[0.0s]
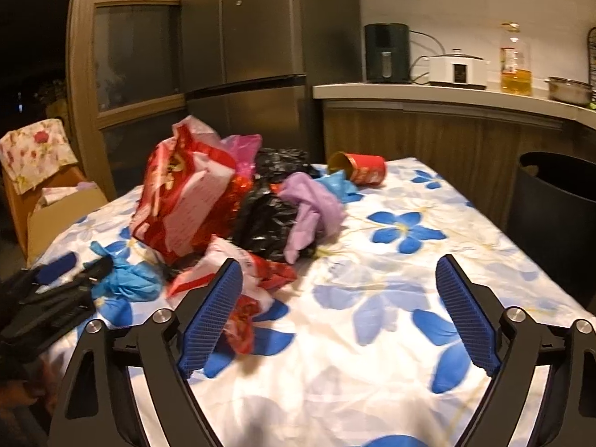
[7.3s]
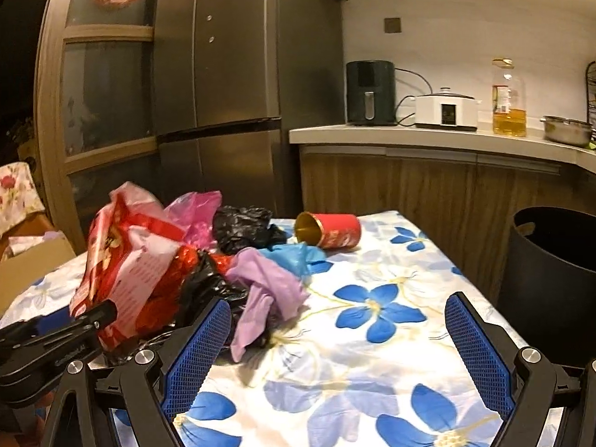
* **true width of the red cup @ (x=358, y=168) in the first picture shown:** 1.9 inches
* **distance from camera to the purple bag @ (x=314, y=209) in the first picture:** 11.1 inches
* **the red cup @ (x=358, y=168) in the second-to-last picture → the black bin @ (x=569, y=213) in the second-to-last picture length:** 12.2 inches
